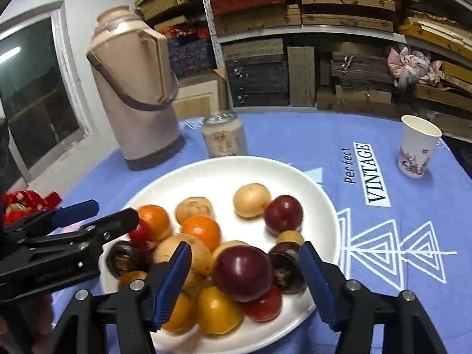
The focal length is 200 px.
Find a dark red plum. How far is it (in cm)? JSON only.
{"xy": [243, 271], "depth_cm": 11.3}
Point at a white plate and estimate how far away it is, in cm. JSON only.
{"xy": [215, 169], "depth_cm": 29.2}
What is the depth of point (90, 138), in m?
1.039
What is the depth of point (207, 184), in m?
0.288
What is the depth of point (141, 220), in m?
0.196
